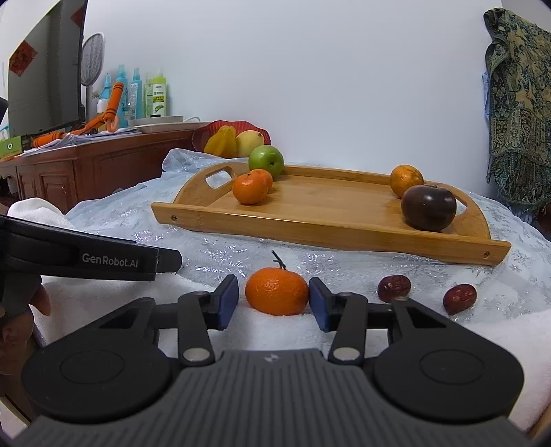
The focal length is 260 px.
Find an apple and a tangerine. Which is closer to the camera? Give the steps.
Apple: pixel (264, 157), depth ≈ 39.6 cm
Tangerine: pixel (249, 188), depth ≈ 29.5 cm
Depths: 29.5 < 39.6
Closer: tangerine
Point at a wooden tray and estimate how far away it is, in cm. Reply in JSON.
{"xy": [320, 207], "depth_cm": 30.7}
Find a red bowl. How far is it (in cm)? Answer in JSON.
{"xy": [201, 134], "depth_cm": 68.6}
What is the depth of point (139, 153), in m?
0.511
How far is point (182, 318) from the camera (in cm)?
7.6
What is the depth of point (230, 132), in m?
0.584
